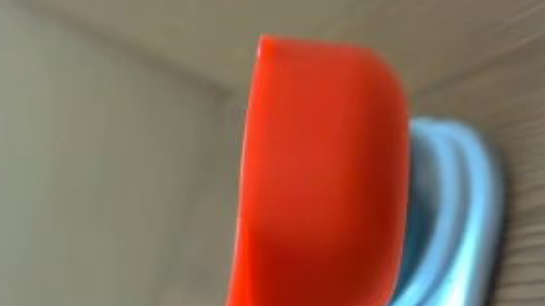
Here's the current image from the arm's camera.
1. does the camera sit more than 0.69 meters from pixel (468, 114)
no
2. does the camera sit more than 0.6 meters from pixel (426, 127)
no
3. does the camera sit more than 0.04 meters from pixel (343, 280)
yes
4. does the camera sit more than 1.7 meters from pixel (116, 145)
no
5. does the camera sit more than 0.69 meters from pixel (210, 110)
yes
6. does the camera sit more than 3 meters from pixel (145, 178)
no
